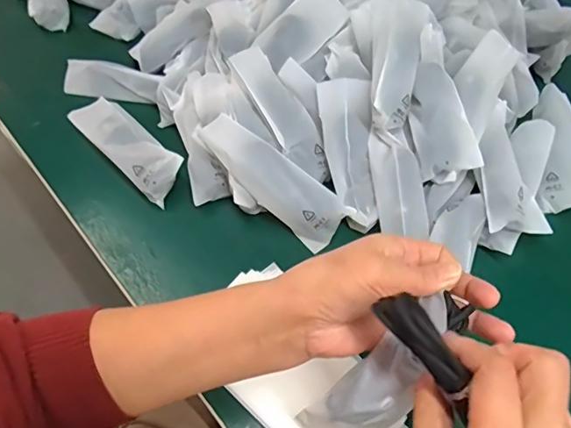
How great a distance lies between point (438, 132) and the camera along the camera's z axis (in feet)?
1.49

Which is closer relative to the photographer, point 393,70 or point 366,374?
point 366,374

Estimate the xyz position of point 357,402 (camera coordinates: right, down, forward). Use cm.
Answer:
(4.4, 11.5, 29.8)

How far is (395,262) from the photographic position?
11.41 inches

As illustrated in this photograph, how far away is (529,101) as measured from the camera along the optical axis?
0.53 meters

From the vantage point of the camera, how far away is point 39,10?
62.0 cm

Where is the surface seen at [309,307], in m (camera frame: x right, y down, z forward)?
(0.014, 0.054, 0.281)

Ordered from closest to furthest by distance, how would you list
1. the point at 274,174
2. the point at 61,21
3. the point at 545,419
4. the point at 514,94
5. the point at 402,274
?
1. the point at 545,419
2. the point at 402,274
3. the point at 274,174
4. the point at 514,94
5. the point at 61,21

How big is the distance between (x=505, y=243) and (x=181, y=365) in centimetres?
30.6

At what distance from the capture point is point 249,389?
387mm

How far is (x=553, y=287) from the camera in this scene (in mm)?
467

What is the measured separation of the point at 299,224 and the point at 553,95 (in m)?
0.32

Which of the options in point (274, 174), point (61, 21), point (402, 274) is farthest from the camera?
point (61, 21)

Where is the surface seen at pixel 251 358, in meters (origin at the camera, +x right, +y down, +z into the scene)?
(-0.021, 0.089, 0.303)

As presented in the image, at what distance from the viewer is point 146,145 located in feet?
1.63

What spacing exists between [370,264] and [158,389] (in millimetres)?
157

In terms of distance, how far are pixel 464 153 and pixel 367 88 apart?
11.2 centimetres

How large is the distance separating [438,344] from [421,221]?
0.728 feet

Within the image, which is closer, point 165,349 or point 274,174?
point 165,349

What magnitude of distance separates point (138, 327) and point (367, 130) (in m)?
0.28

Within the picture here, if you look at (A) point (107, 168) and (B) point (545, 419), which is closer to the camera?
(B) point (545, 419)

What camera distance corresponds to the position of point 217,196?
492mm

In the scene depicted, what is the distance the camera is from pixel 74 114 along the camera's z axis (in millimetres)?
538
